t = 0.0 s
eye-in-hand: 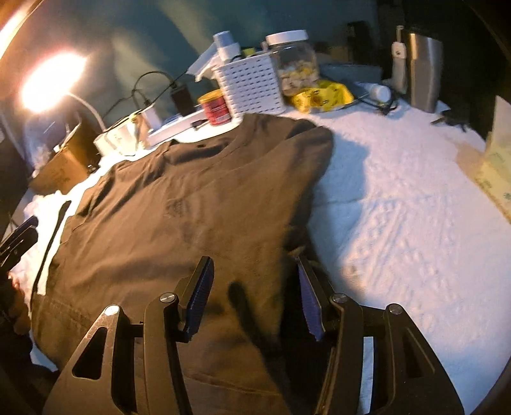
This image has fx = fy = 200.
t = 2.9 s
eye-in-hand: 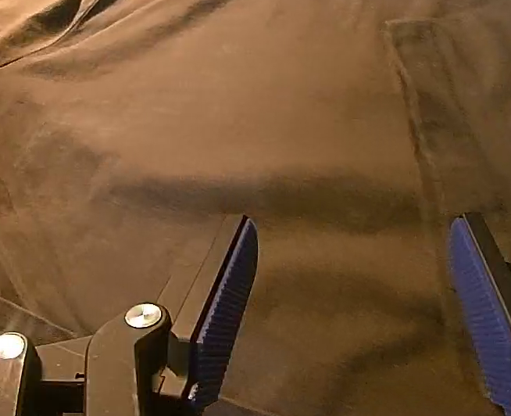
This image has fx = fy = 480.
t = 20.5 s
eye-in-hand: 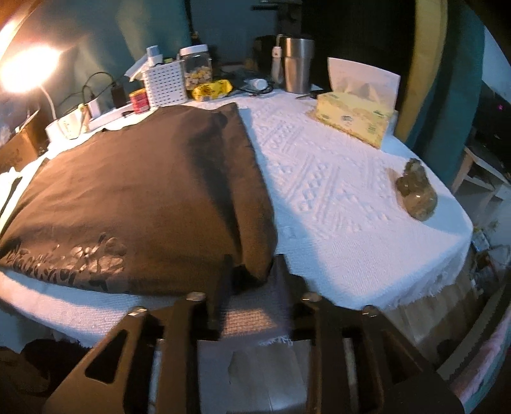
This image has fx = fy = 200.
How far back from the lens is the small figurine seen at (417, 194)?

14.7 cm

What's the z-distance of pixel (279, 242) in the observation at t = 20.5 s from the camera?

15.0 cm

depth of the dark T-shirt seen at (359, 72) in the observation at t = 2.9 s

19.8 cm

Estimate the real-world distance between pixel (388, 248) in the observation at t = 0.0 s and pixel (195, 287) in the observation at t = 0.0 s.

14.3 cm

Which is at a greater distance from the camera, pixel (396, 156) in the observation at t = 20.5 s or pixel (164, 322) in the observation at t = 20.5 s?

pixel (396, 156) in the observation at t = 20.5 s

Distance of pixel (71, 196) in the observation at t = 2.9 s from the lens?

23.2 cm

